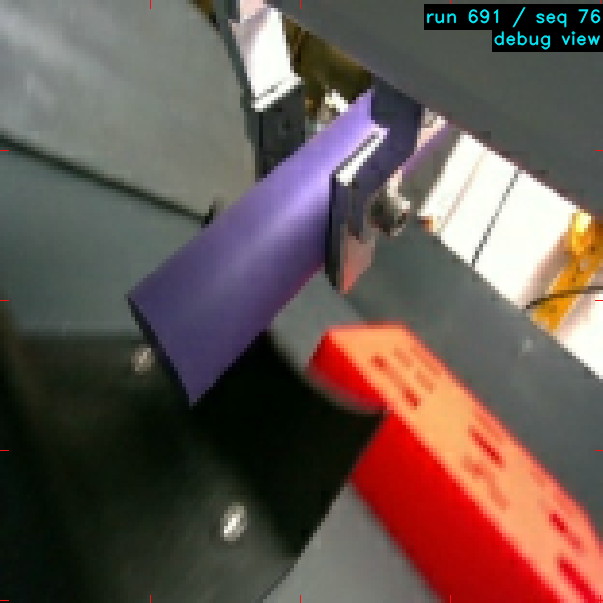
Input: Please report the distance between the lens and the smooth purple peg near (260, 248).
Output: 0.114 metres
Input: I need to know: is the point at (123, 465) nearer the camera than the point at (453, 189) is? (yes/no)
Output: yes
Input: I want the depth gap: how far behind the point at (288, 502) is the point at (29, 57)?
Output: 0.119 metres
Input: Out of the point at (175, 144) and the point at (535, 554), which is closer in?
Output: the point at (535, 554)
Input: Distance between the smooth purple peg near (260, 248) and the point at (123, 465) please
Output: 0.085 metres
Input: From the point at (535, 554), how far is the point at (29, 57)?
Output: 0.429 metres
